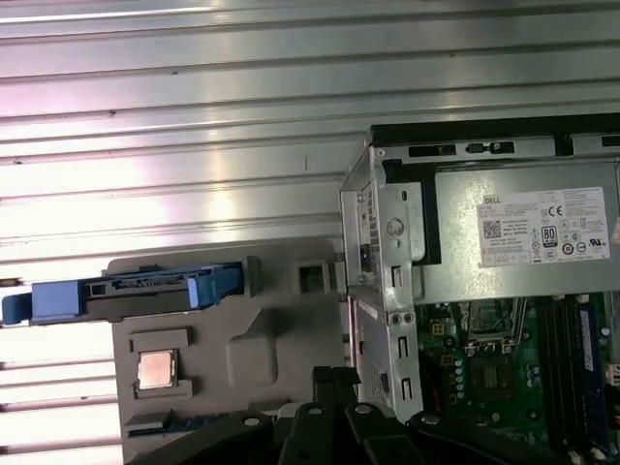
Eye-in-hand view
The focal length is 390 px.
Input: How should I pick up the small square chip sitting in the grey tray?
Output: Gently, by its edges
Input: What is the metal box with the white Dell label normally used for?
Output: Supplying power to the computer
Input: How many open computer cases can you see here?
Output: There is one open computer case.
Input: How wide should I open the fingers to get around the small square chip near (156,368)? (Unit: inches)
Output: 1.4 inches
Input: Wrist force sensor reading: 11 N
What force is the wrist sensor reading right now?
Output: 11 N
